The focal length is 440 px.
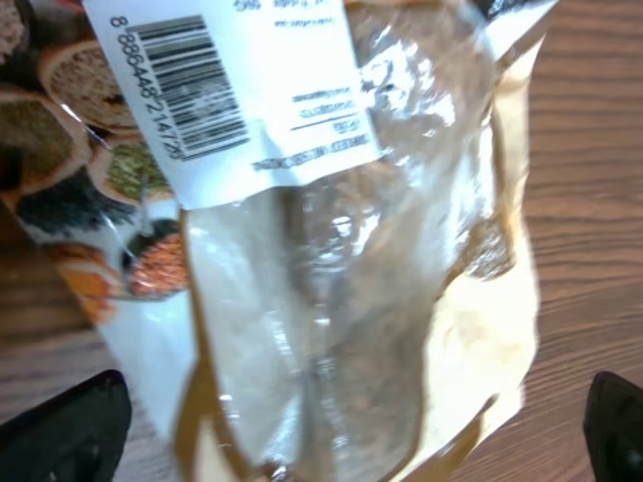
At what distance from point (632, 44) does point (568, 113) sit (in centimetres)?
5.0

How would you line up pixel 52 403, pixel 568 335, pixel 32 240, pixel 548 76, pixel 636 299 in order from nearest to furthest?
1. pixel 52 403
2. pixel 32 240
3. pixel 548 76
4. pixel 568 335
5. pixel 636 299

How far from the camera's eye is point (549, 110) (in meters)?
0.169

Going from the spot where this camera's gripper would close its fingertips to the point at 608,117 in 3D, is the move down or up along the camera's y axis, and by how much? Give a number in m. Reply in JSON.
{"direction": "up", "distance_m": 0.090}

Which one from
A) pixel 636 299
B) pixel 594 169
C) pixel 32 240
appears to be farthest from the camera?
pixel 636 299

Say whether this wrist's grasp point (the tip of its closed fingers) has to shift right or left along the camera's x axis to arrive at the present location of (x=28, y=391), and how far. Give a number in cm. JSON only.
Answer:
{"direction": "left", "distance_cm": 7.7}

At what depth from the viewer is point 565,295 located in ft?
0.668

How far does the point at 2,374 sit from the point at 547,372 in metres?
0.219

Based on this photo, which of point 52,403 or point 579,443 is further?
point 579,443

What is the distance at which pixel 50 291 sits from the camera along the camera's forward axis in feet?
0.352

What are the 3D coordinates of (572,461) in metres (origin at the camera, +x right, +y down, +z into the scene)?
(0.149, 0.131, 0.246)

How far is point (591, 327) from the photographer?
0.726ft

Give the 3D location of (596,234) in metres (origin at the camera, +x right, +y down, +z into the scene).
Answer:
(0.136, -0.003, 0.204)

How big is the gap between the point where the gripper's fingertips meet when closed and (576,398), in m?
0.201

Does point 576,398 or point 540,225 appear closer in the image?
point 540,225

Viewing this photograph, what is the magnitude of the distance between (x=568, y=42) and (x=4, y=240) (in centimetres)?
19.7

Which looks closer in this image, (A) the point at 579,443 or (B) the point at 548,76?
(B) the point at 548,76

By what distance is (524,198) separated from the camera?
17.4cm

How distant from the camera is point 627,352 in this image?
24.6 centimetres

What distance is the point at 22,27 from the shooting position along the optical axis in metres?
0.088

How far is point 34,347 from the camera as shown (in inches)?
4.29

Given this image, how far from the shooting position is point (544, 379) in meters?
0.212

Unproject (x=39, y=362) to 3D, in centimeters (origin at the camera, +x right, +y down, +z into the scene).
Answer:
(-6.9, 3.0, 11.0)

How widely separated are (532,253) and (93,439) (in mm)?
172

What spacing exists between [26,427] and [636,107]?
24.9 centimetres

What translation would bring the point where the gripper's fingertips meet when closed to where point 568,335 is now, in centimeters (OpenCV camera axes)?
(12.1, 1.4, 11.8)

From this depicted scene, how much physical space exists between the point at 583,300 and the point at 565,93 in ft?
0.345
